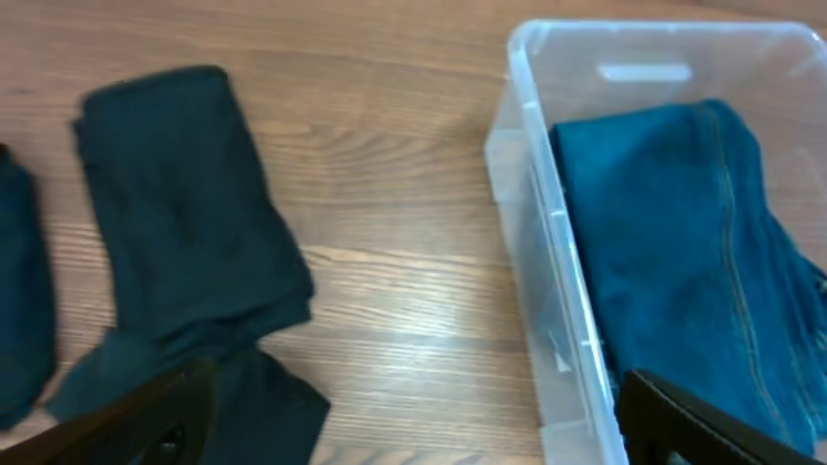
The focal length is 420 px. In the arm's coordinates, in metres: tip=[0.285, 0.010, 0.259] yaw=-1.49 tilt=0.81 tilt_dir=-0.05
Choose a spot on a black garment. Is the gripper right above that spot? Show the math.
Black garment: at (27, 295)
Spot straight below the gripper: (370, 383)
Offset right in the image ≈ -0.258 m
Offset up in the image ≈ 0.060 m
Image right, in the arm's axes = (cos(yaw), sin(yaw)) = (cos(-1.49), sin(-1.49)) = (0.081, -0.997)
Image up, in the arm's axes = (-sin(yaw), cos(yaw)) = (0.997, 0.081)
Move = offset right × image right + offset up × image up = -0.258 × (0.081, -0.997) + 0.060 × (0.997, 0.081) = (0.039, 0.262) m
New position = tip + move = (0.285, 0.010) + (0.039, 0.262) = (0.324, 0.272) m
Length of the move = √(0.039² + 0.262²) = 0.265 m
Lined up (within 0.02 m)? 0.265 ≥ 0.02, so no
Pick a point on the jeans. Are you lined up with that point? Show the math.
Jeans: at (704, 284)
Spot straight below the gripper: (370, 383)
Offset right in the image ≈ 0.262 m
Offset up in the image ≈ 0.075 m
Image right, in the arm's axes = (cos(yaw), sin(yaw)) = (cos(-1.49), sin(-1.49)) = (0.081, -0.997)
Image up, in the arm's axes = (-sin(yaw), cos(yaw)) = (0.997, 0.081)
Move = offset right × image right + offset up × image up = 0.262 × (0.081, -0.997) + 0.075 × (0.997, 0.081) = (0.096, -0.255) m
New position = tip + move = (0.285, 0.010) + (0.096, -0.255) = (0.381, -0.245) m
Length of the move = √(0.096² + (-0.255)²) = 0.272 m
Lined up (within 0.02 m)? 0.272 ≥ 0.02, so no
